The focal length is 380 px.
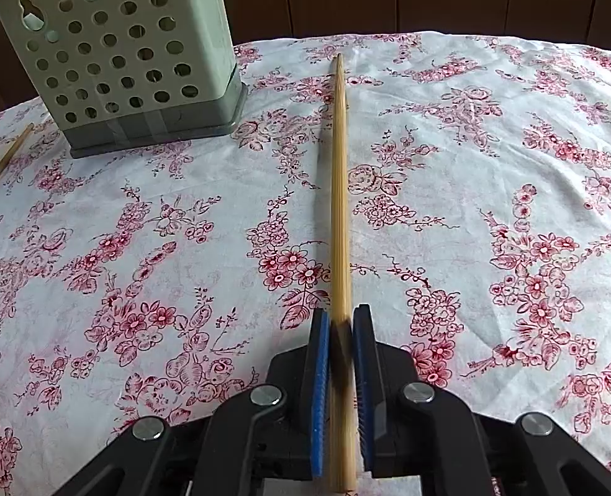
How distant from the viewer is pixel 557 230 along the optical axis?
0.14 meters

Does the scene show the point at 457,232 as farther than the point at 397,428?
Yes

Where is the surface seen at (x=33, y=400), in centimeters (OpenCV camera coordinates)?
(-12.0, 6.8, 12.7)

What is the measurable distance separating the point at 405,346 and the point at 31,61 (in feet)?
0.83

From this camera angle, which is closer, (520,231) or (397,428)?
(397,428)

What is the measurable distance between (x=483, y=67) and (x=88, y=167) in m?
0.29

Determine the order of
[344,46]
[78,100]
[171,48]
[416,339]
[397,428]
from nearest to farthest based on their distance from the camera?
[397,428]
[416,339]
[171,48]
[78,100]
[344,46]

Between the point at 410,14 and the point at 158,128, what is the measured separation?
1269mm

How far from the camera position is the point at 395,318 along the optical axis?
0.13m

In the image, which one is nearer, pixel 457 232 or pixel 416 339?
pixel 416 339

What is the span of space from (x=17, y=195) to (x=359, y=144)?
0.791 feet

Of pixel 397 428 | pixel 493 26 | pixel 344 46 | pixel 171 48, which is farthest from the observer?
pixel 493 26

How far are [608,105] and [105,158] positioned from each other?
0.35m

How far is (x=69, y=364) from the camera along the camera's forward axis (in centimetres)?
13.7

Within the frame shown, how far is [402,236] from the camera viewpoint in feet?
0.51

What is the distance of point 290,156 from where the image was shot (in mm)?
197

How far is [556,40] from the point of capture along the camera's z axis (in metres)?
1.10

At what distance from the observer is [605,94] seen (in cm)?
20.7

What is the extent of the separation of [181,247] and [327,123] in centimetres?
10.7

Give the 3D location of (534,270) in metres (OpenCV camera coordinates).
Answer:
(0.092, 0.010, 0.134)

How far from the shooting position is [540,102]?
0.674 feet

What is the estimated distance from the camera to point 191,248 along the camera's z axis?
6.54 inches

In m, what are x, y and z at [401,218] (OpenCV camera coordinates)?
(0.041, -0.012, 0.161)
